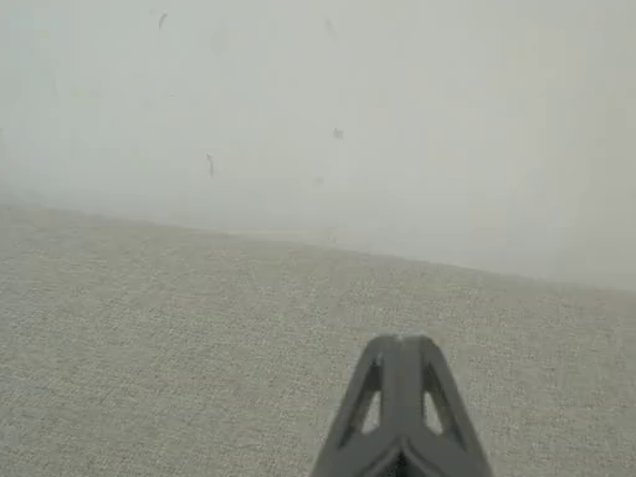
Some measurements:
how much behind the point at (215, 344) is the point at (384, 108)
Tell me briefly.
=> Estimated 19.1 cm.
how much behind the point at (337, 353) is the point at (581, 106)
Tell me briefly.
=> Estimated 14.7 cm.
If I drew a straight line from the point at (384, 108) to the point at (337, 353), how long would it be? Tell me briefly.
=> 26.7 cm
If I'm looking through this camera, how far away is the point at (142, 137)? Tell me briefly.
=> Roughly 61.7 cm from the viewpoint.
